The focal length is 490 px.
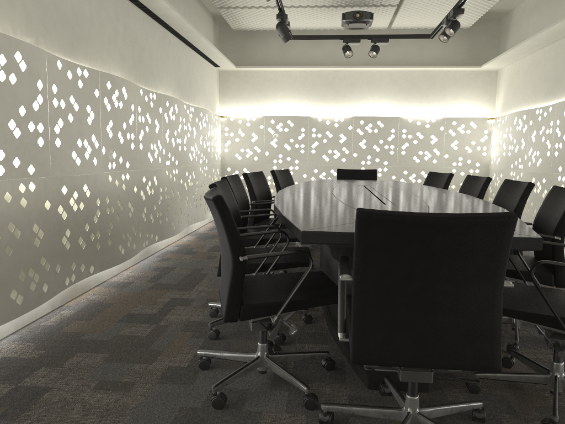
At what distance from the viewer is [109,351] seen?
87.0 inches

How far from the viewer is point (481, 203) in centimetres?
253

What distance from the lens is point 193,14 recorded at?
17.8ft

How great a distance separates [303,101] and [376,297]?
5.59m

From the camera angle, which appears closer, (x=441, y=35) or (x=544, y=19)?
(x=441, y=35)

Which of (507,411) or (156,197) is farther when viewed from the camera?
(156,197)

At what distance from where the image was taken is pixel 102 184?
3.20 m

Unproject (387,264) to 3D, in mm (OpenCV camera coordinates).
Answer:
(286, 142, 1332)

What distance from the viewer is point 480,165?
6.43 metres

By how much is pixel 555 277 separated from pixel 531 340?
0.39 metres

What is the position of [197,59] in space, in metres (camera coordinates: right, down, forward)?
(-0.98, -1.75, 5.62)

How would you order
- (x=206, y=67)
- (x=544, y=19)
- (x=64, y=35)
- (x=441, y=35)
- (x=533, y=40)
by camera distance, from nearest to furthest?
(x=64, y=35) < (x=441, y=35) < (x=533, y=40) < (x=544, y=19) < (x=206, y=67)

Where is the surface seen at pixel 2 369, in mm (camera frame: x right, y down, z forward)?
(-1153, 646, 2015)

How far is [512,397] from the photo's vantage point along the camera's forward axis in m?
1.84

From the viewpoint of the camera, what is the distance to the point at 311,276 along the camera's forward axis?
2047 millimetres

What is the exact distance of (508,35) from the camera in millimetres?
6044

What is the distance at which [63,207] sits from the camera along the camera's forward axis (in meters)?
2.73

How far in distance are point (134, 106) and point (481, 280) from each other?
306 cm

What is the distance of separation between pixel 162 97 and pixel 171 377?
295 cm

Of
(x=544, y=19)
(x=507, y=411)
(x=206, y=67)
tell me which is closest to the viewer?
(x=507, y=411)

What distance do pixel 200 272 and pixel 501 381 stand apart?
7.54ft

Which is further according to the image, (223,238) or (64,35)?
(64,35)

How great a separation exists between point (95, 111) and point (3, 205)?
104 cm
